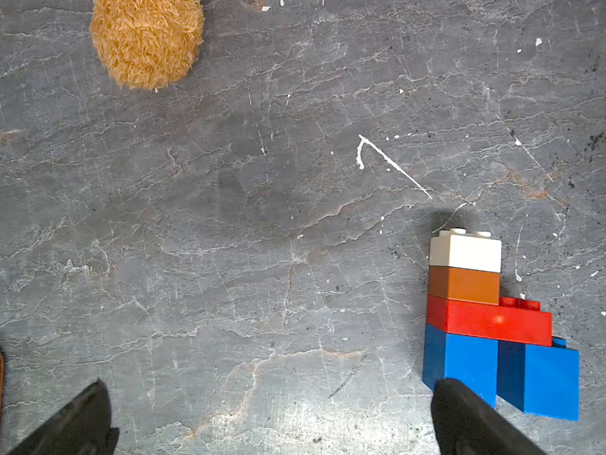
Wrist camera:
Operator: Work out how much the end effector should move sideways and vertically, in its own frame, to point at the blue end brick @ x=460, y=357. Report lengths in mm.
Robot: right 114, down 74
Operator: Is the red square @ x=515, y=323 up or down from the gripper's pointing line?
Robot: down
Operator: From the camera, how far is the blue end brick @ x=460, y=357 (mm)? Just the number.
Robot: 202
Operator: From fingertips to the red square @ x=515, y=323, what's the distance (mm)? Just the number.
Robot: 183
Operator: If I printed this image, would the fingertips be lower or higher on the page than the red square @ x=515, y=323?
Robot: lower
